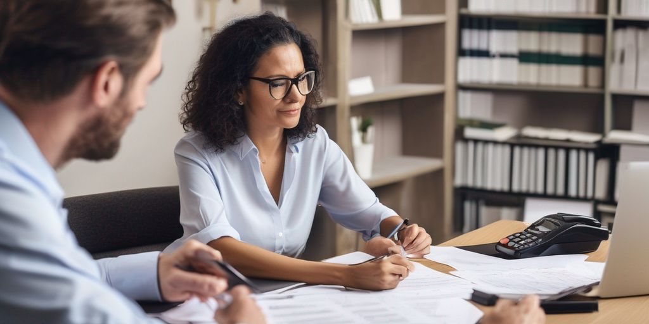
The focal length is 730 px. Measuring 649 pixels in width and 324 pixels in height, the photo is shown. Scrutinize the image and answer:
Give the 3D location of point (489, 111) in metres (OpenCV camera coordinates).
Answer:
(0.95, -0.29, 4.19)

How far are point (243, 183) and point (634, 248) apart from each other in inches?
38.5

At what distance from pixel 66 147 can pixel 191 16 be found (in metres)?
2.04

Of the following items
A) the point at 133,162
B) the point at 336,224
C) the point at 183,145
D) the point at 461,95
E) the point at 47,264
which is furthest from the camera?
the point at 461,95

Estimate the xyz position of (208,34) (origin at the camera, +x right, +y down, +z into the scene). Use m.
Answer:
(-0.48, -0.53, 3.02)

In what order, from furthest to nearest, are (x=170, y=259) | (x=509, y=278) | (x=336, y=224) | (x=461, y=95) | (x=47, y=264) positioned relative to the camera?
(x=461, y=95) > (x=336, y=224) > (x=509, y=278) > (x=170, y=259) > (x=47, y=264)

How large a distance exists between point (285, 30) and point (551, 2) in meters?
2.26

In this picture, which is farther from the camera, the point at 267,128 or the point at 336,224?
the point at 336,224

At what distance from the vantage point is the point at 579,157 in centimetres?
382

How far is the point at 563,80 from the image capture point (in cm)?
388

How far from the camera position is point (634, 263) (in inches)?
58.4

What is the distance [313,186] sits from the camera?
81.1 inches

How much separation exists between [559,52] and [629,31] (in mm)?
361

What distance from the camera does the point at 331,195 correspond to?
7.05ft

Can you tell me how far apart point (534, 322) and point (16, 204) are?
833mm

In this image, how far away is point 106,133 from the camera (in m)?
1.01

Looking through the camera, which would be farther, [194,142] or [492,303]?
[194,142]

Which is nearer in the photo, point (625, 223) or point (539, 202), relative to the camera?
point (625, 223)

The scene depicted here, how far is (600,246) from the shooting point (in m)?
1.88

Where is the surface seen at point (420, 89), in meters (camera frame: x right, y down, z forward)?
(0.52, -0.39, 3.94)

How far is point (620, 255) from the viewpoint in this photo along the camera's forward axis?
146 cm

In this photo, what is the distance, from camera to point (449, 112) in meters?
4.11

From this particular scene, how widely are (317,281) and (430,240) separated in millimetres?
405
